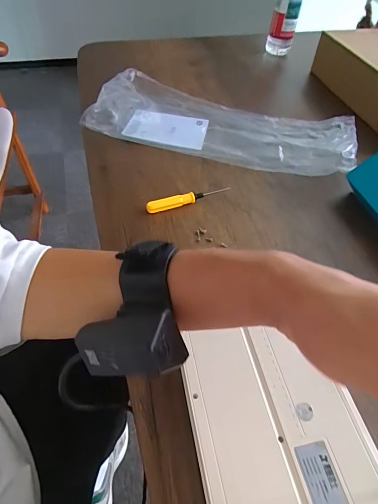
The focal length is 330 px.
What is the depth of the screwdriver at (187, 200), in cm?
46.6
